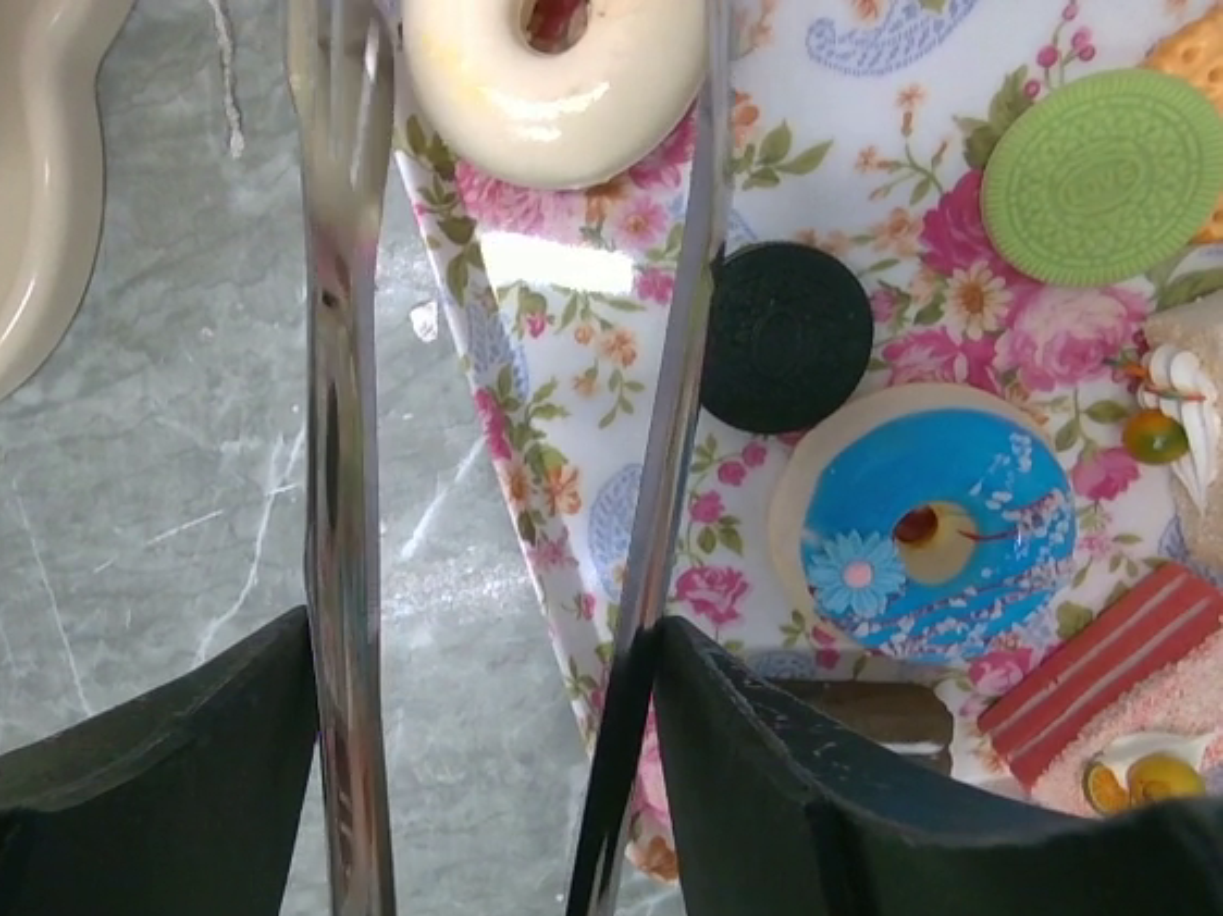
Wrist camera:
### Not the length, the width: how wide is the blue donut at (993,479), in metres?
About 0.059 m

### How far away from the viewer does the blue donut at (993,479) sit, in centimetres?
About 18.9 cm

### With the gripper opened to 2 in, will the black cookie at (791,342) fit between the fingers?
Yep

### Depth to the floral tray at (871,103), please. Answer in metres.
About 0.199 m

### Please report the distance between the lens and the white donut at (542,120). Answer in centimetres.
About 18.4 cm

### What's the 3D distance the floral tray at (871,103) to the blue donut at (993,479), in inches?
About 3.7 in

